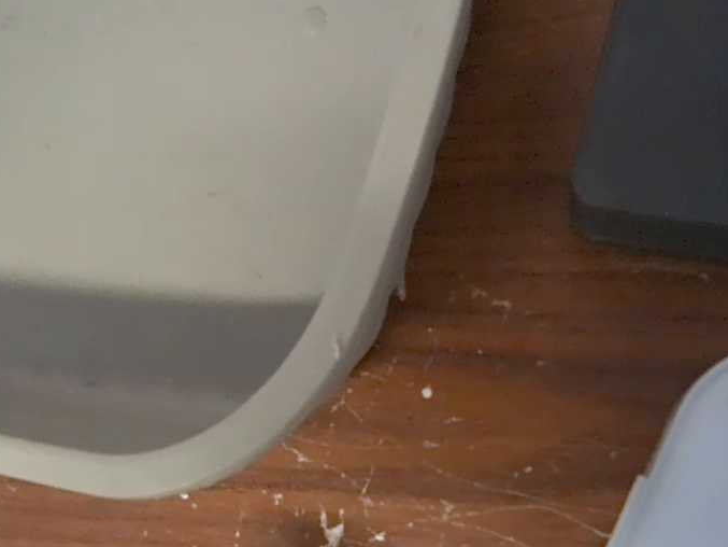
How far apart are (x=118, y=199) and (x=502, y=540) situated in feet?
0.486

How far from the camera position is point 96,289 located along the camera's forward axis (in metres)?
0.224

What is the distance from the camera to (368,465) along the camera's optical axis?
19.2 centimetres

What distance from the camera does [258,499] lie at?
0.199 meters

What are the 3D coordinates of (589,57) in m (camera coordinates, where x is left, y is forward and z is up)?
(-0.054, 0.203, 0.047)

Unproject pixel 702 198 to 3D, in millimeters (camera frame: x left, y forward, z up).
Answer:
(-67, 162, 12)

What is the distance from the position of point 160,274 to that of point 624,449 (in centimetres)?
13.6

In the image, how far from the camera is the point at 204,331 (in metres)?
0.210

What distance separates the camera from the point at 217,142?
0.730 feet

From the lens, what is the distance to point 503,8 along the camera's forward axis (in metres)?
0.212

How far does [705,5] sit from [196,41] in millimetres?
136

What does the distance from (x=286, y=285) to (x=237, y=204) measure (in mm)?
29

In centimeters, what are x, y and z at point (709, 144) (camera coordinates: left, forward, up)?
(-6.9, 16.5, 2.2)

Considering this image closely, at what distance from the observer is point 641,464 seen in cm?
17.5

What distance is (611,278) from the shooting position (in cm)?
18.8

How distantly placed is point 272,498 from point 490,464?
6.1 centimetres

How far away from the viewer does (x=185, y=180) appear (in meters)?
0.223
